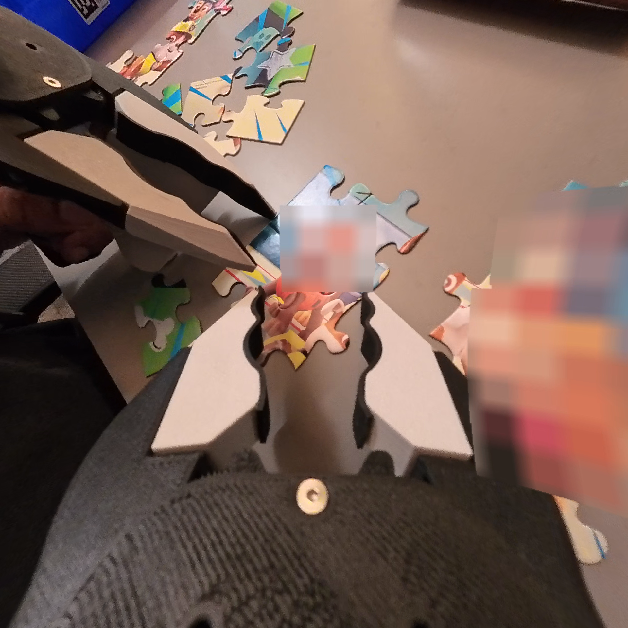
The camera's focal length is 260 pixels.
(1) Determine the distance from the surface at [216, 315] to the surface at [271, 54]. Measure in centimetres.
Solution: The distance is about 24.8 centimetres.
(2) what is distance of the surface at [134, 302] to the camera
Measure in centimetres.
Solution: Depth: 19.9 centimetres.
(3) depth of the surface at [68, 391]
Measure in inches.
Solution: Depth: 6.9 inches.
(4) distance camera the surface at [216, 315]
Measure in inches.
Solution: 7.0 inches or so.
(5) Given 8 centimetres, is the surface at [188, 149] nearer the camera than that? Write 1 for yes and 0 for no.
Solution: 0
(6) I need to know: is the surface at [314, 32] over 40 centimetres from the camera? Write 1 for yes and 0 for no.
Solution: 0
